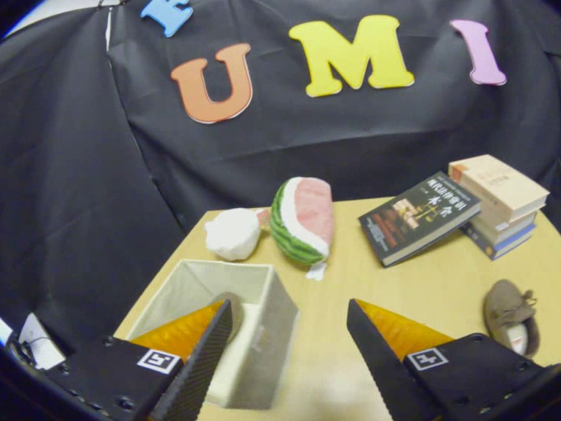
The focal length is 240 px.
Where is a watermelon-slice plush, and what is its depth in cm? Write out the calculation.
Pixel: (300, 211)
Opposite edges: (270, 220), (333, 220)
Apparent span = 333 − 270 = 63 px
Real span ≈ 13.9 cm
Distance from the camera = focal length × real span / apparent span = 240 × 13.9 / 63 = 53.0 cm
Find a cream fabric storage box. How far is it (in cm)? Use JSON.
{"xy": [255, 355], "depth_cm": 22.9}
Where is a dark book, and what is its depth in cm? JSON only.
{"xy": [408, 223], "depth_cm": 48.4}
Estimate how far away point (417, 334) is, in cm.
8.8
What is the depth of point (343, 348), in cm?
31.6
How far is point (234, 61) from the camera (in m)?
0.665
